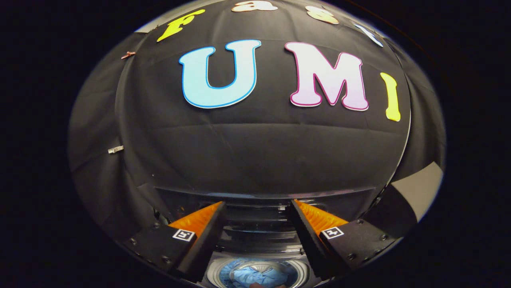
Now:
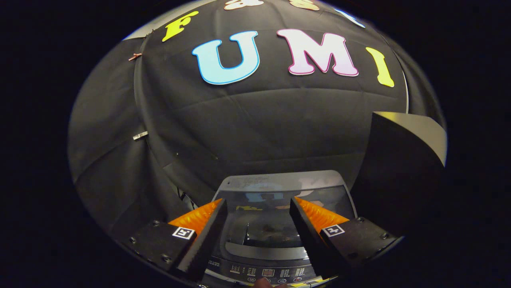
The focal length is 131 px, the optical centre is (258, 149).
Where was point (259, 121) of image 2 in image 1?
[244, 159]
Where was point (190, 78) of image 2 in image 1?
[171, 93]
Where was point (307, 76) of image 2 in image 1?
[311, 108]
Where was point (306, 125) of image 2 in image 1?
[299, 167]
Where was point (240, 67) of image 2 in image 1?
[231, 87]
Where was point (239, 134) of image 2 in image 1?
[219, 170]
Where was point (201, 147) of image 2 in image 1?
[176, 176]
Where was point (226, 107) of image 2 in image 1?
[207, 137]
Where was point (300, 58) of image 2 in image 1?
[306, 83]
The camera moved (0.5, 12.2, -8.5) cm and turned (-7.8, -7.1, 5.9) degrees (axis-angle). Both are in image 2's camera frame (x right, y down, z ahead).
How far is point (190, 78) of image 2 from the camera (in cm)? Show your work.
Same point in image 1: (171, 93)
Lens distortion: too large to triangulate
Depth by eye ≈ 48.5 cm
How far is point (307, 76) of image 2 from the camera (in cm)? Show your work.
Same point in image 1: (311, 108)
Lens distortion: too large to triangulate
Depth by eye ≈ 44.5 cm
